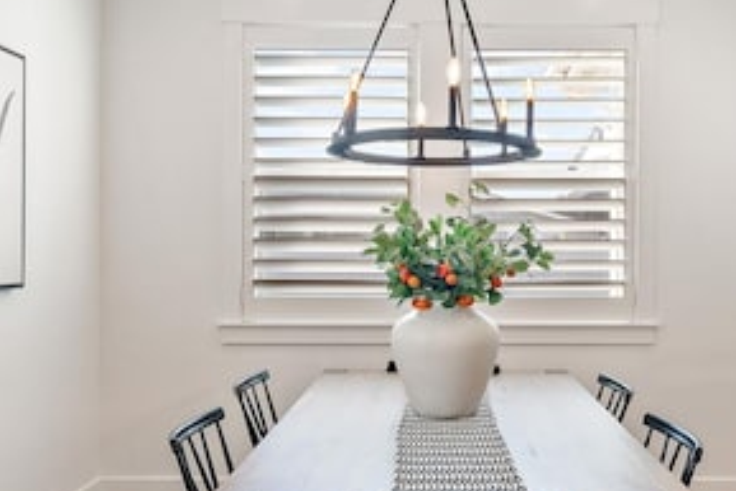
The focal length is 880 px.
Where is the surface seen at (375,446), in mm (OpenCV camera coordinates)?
(26, 555, 2416)

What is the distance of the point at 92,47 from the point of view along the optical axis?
14.0 ft

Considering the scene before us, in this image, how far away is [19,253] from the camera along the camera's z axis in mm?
3536

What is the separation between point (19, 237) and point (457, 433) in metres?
1.98

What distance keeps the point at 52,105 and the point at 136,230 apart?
2.41 ft

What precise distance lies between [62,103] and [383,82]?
1.44m

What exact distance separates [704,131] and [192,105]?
2481 mm

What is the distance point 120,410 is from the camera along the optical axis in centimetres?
436

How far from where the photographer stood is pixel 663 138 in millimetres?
4142

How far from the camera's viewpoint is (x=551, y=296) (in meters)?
4.18

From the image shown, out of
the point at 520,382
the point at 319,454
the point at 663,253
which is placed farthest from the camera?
the point at 663,253

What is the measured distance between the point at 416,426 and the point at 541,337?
65.8 inches

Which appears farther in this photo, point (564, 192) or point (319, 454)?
point (564, 192)

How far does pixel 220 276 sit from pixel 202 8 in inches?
50.7

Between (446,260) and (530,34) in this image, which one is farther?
(530,34)

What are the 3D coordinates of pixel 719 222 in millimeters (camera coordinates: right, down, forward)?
(1710, -111, 4126)

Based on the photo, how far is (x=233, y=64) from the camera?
4311mm

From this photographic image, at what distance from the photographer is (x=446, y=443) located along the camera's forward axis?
240 centimetres

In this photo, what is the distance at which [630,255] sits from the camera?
164 inches

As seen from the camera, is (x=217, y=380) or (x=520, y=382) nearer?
(x=520, y=382)

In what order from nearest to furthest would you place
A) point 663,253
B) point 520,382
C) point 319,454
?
1. point 319,454
2. point 520,382
3. point 663,253

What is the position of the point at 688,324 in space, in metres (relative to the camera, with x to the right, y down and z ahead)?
(1.56, 0.38, 4.13)

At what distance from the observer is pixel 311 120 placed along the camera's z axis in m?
4.26
